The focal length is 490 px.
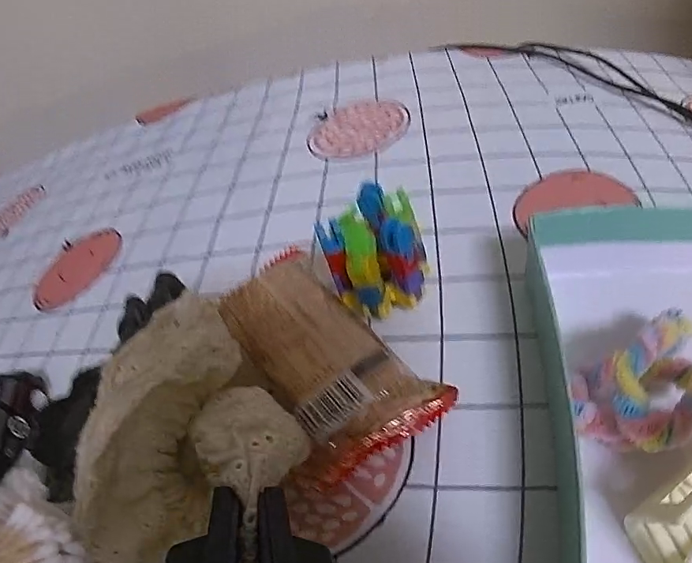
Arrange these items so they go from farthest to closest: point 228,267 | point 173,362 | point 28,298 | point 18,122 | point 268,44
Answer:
point 18,122
point 268,44
point 28,298
point 228,267
point 173,362

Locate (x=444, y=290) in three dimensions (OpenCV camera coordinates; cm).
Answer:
(4.0, 0.3, 19.7)

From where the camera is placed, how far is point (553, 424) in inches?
5.77

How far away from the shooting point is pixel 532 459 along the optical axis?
0.469 feet

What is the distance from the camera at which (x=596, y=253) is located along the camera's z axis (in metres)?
0.177

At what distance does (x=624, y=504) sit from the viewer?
0.401 feet

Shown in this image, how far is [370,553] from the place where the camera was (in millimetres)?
133

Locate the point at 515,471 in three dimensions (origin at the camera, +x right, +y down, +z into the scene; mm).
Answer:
(57, 57, 141)

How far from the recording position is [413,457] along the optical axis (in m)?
0.152

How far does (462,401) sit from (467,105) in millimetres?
202

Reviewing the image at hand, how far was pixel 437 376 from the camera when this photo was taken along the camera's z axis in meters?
0.171

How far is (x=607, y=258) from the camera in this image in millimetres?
177

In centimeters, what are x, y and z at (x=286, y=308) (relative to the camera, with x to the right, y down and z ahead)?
(-2.2, 1.0, 17.6)

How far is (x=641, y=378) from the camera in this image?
0.402 ft

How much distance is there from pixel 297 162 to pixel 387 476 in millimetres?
195

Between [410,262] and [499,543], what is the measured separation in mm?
98

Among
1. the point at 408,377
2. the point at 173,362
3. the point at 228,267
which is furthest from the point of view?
the point at 228,267

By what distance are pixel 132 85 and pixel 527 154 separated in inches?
16.49

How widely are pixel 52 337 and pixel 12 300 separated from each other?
0.075 metres

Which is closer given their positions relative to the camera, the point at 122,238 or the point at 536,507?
the point at 536,507

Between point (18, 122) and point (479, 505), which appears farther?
point (18, 122)

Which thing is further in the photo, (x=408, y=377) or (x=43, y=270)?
(x=43, y=270)

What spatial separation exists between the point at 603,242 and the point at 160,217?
24.3 centimetres
